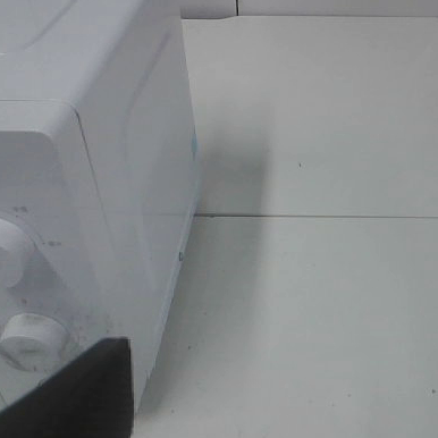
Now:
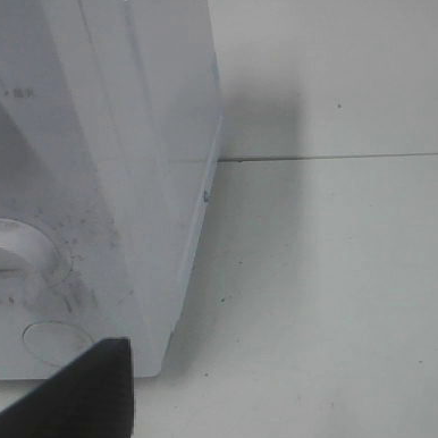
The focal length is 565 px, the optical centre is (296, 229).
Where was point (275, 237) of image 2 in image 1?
[235, 291]
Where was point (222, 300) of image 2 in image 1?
[190, 347]
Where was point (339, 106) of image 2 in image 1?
[300, 164]
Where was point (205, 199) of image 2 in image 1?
[180, 258]
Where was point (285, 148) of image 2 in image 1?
[250, 205]
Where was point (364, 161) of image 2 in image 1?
[315, 221]
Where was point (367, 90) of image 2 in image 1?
[325, 149]
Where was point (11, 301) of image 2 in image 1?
[35, 369]
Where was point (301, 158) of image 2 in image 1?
[263, 215]
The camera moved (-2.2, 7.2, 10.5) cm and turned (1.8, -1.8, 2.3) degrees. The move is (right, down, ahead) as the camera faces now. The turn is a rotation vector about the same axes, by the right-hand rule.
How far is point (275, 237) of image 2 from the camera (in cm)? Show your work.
Same point in image 1: (235, 291)
Lens distortion: small
Corrected for the turn = (235, 291) rotated by (-1.8, 1.8, -2.3) degrees = (256, 311)
Shift in y = 311 - 237 = 74 px
Pixels from centre = 311 - 229 = 82 px
Depth = (focal length * move down - pixels from centre * move ahead) / shift = (565 * 7.2 - 82 * 10.5) / 74 = (4068 - 861) / 74 = 3207 / 74 = 43.3 cm
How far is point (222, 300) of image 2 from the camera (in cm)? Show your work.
Same point in image 1: (190, 347)
Lens distortion: small
Corrected for the turn = (190, 347) rotated by (-1.8, 1.8, -2.3) degrees = (213, 369)
Shift in y = 369 - 300 = 69 px
Pixels from centre = 369 - 229 = 140 px
Depth = (focal length * move down - pixels from centre * move ahead) / shift = (565 * 7.2 - 140 * 10.5) / 69 = (4068 - 1470) / 69 = 2598 / 69 = 37.7 cm
